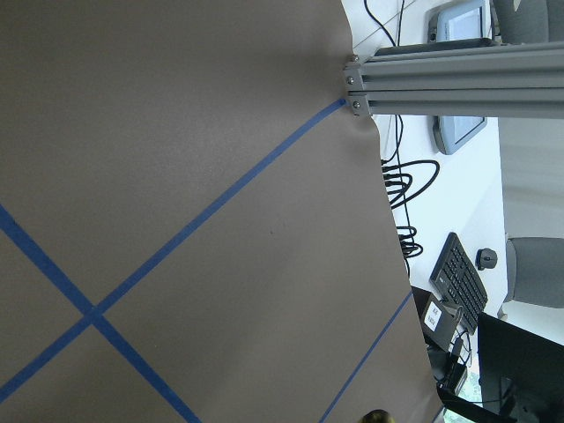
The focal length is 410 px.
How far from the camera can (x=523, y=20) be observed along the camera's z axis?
1681 mm

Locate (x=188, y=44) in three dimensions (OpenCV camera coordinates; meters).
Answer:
(-0.080, -0.143, 0.347)

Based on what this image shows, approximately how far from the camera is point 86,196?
311 mm

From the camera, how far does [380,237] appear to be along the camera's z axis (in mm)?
627

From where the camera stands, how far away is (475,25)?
895 millimetres

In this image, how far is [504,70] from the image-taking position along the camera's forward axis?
0.374 meters

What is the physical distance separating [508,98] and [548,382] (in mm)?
784

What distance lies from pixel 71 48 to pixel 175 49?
0.271ft

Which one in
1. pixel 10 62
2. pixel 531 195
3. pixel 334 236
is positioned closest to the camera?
pixel 10 62

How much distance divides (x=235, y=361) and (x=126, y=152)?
0.263 meters

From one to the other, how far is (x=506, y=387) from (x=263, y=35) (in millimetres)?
1003

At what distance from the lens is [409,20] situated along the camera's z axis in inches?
29.90

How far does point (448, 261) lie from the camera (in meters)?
1.062

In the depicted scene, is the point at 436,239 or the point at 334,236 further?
the point at 436,239

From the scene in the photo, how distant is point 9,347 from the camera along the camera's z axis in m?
0.292

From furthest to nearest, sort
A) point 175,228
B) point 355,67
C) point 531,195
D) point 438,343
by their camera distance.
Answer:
1. point 531,195
2. point 438,343
3. point 355,67
4. point 175,228

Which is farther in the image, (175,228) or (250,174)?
(250,174)

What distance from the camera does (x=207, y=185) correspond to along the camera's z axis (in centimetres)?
38.7

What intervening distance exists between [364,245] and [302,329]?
0.508ft

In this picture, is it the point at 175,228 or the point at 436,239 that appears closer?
the point at 175,228

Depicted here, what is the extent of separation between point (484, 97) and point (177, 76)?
0.960 ft

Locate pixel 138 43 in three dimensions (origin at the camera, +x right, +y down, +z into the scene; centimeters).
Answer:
(-11.1, -13.2, 31.7)

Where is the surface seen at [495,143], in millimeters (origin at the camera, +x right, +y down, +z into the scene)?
(626, -206, 1197)
